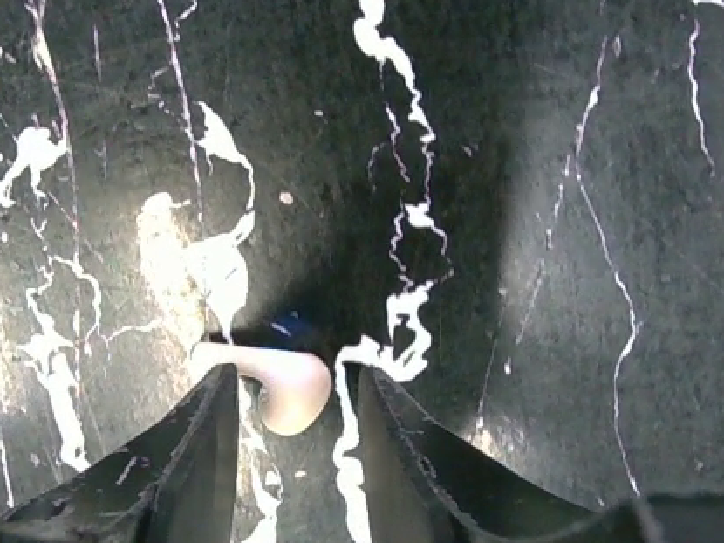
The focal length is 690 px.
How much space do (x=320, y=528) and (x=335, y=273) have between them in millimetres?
64

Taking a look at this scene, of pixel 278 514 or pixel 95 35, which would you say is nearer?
pixel 95 35

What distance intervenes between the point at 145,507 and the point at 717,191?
12.4 cm

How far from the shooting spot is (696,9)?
0.13 meters

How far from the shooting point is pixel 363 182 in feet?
0.47

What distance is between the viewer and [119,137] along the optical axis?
0.473 feet

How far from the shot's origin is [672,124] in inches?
5.48

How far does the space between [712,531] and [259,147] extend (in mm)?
123

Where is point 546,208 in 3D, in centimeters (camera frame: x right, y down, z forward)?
(3.8, -1.3, 14.4)

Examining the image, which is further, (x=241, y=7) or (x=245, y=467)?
(x=245, y=467)

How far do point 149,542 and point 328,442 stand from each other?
9.8 cm

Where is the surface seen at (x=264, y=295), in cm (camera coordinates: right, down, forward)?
(-2.2, 0.6, 15.1)

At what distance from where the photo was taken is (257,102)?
0.14 meters

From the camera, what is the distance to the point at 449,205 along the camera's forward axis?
145 millimetres

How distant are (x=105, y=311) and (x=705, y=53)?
0.444 ft

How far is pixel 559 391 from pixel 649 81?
66mm

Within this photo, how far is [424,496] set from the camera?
0.08 m

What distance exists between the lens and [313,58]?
0.14 metres

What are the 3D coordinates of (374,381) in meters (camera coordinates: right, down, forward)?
(0.002, 0.022, 0.135)

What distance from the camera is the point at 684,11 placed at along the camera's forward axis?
5.29 inches
